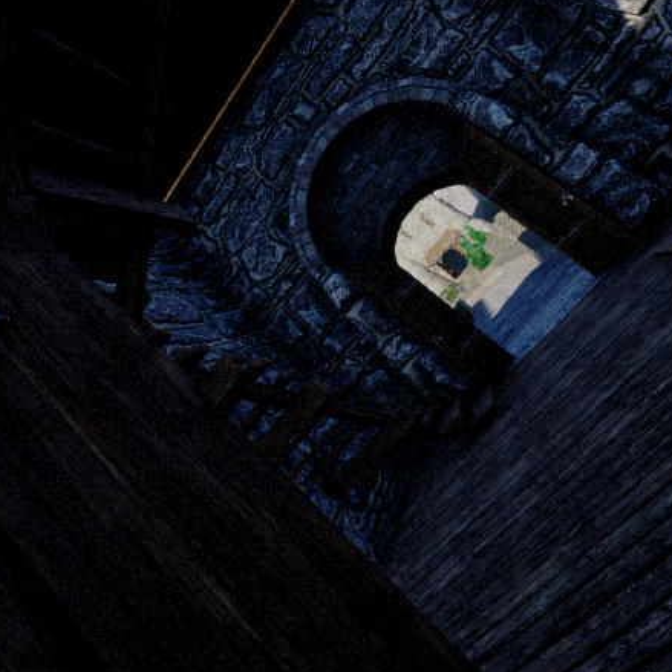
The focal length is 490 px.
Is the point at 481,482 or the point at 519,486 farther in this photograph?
the point at 481,482

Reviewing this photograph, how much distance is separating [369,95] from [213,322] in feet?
13.3

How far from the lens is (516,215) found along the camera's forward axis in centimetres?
722

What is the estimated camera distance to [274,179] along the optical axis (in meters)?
7.72

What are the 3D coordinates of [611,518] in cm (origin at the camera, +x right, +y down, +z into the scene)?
(128, 85, 256)

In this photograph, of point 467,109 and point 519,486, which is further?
point 467,109

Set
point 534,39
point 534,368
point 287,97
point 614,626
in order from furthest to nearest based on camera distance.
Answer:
1. point 287,97
2. point 534,39
3. point 534,368
4. point 614,626

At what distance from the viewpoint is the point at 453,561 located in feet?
12.2

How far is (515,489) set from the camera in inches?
150

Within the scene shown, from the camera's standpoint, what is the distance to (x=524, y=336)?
8.41 metres

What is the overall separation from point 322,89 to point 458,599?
22.6 feet

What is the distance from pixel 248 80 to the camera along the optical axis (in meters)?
7.49

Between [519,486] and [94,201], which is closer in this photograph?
[94,201]

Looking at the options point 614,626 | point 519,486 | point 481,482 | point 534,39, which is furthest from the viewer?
point 534,39

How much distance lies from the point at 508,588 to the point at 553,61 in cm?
651

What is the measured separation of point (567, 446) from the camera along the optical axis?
11.9 feet

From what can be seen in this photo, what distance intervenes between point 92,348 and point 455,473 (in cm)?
504

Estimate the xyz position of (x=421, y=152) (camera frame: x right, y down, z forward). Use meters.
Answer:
(1.26, -2.81, 7.51)

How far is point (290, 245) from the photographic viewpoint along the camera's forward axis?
7776 mm

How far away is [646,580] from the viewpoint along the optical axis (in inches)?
81.2

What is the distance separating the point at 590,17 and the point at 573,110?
3.44 ft

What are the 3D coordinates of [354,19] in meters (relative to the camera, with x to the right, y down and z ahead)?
(0.25, -4.74, 7.15)

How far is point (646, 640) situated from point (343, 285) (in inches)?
233
